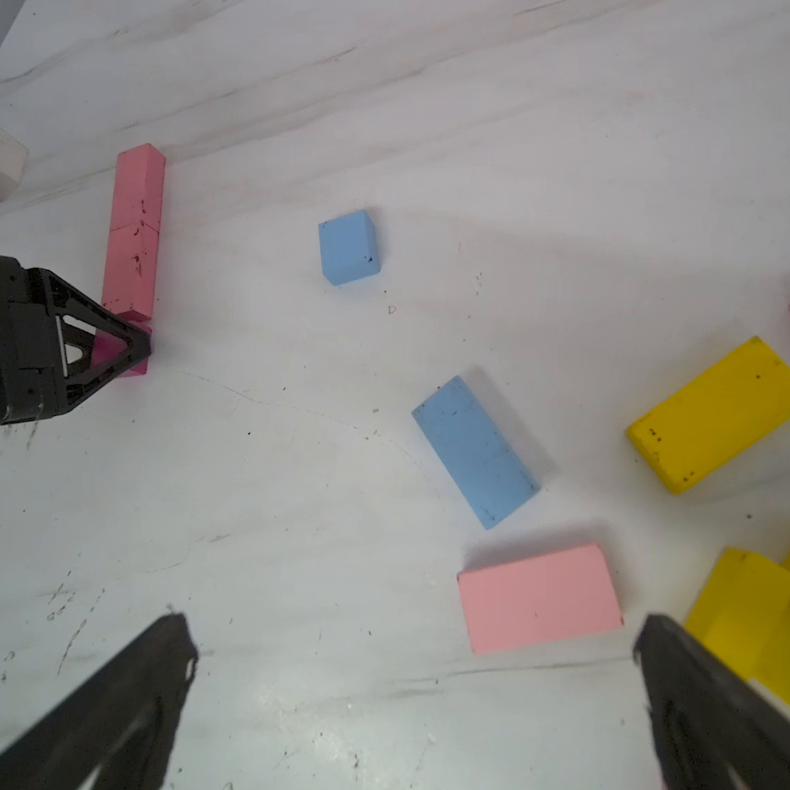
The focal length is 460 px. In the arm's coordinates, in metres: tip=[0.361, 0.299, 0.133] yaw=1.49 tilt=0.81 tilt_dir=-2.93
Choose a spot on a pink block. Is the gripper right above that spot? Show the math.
Pink block: at (546, 597)
Spot straight below the gripper: (484, 594)
Offset right in the picture ≈ 0.025 m
Offset up in the picture ≈ -0.001 m
Picture right, in the arm's axes = (cos(yaw), sin(yaw)) = (cos(1.49), sin(1.49)) = (0.081, 0.997)
Picture up, in the arm's axes = (-sin(yaw), cos(yaw)) = (-0.997, 0.081)
Move = offset right × picture right + offset up × picture up = 0.025 × (0.081, 0.997) + (-0.001) × (-0.997, 0.081) = (0.003, 0.025) m
Target = tip + move = (0.361, 0.299) + (0.003, 0.025) = (0.364, 0.324) m
Length of the move = √(0.003² + 0.025²) = 0.025 m
Lined up (within 0.02 m)? 0.025 ≥ 0.02, so no
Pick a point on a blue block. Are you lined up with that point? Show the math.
Blue block: at (496, 483)
Spot straight below the gripper: (484, 594)
Offset right in the picture ≈ 0.008 m
Offset up in the picture ≈ 0.042 m
Picture right, in the arm's axes = (cos(yaw), sin(yaw)) = (cos(1.49), sin(1.49)) = (0.081, 0.997)
Picture up, in the arm's axes = (-sin(yaw), cos(yaw)) = (-0.997, 0.081)
Move = offset right × picture right + offset up × picture up = 0.008 × (0.081, 0.997) + 0.042 × (-0.997, 0.081) = (-0.041, 0.011) m
Target = tip + move = (0.361, 0.299) + (-0.041, 0.011) = (0.320, 0.310) m
Length of the move = √((-0.041)² + 0.011²) = 0.042 m
Lined up (within 0.02 m)? 0.042 ≥ 0.02, so no
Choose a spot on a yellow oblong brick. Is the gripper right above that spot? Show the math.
Yellow oblong brick: at (748, 394)
Spot straight below the gripper: (484, 594)
Offset right in the picture ≈ 0.107 m
Offset up in the picture ≈ 0.071 m
Picture right, in the arm's axes = (cos(yaw), sin(yaw)) = (cos(1.49), sin(1.49)) = (0.081, 0.997)
Picture up, in the arm's axes = (-sin(yaw), cos(yaw)) = (-0.997, 0.081)
Move = offset right × picture right + offset up × picture up = 0.107 × (0.081, 0.997) + 0.071 × (-0.997, 0.081) = (-0.062, 0.112) m
Target = tip + move = (0.361, 0.299) + (-0.062, 0.112) = (0.299, 0.411) m
Length of the move = √((-0.062)² + 0.112²) = 0.128 m
Lined up (within 0.02 m)? 0.128 ≥ 0.02, so no
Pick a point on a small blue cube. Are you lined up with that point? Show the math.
Small blue cube: at (349, 256)
Spot straight below the gripper: (484, 594)
Offset right in the picture ≈ -0.066 m
Offset up in the picture ≈ 0.156 m
Picture right, in the arm's axes = (cos(yaw), sin(yaw)) = (cos(1.49), sin(1.49)) = (0.081, 0.997)
Picture up, in the arm's axes = (-sin(yaw), cos(yaw)) = (-0.997, 0.081)
Move = offset right × picture right + offset up × picture up = -0.066 × (0.081, 0.997) + 0.156 × (-0.997, 0.081) = (-0.161, -0.053) m
Target = tip + move = (0.361, 0.299) + (-0.161, -0.053) = (0.200, 0.246) m
Length of the move = √((-0.161)² + (-0.053)²) = 0.169 m
Lined up (within 0.02 m)? 0.169 ≥ 0.02, so no
